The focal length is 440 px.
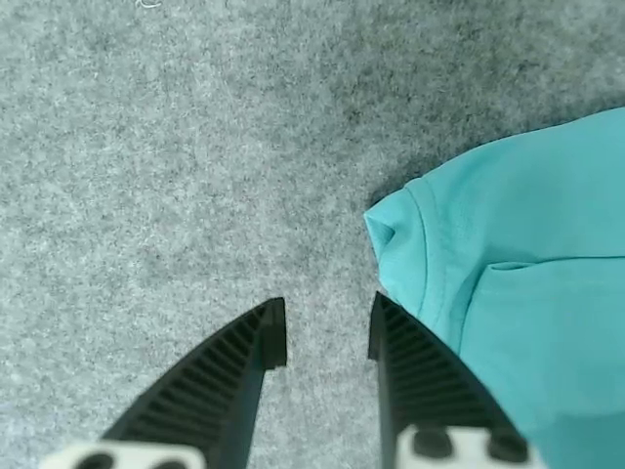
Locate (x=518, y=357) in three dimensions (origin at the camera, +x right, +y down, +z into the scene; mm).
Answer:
(97, 57, 207)

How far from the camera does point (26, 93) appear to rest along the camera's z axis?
0.646 ft

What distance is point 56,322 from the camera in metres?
0.219

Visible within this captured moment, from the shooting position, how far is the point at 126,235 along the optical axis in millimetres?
207

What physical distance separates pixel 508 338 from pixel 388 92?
0.125 m

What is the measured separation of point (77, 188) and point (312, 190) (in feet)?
0.357

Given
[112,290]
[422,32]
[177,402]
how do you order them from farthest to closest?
[112,290], [422,32], [177,402]

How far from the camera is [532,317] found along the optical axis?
0.665ft

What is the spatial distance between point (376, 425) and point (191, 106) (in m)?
0.175

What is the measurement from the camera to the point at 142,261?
0.209 m

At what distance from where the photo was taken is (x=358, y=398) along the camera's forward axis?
218 mm

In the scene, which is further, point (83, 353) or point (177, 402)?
point (83, 353)

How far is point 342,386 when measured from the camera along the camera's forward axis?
0.217m

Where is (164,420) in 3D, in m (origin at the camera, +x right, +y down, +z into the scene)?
(-0.028, 0.035, 0.084)

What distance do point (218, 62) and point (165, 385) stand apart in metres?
0.142

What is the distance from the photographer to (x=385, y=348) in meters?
0.108

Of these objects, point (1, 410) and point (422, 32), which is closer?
point (422, 32)

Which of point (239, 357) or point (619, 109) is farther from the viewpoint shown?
point (619, 109)

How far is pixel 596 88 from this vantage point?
0.598ft

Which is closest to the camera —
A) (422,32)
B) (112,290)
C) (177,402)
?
(177,402)

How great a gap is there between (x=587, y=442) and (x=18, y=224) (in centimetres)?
29.3

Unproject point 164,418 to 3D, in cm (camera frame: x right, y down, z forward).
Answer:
(-2.8, 3.5, 8.5)

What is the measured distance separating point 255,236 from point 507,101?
12.3 centimetres
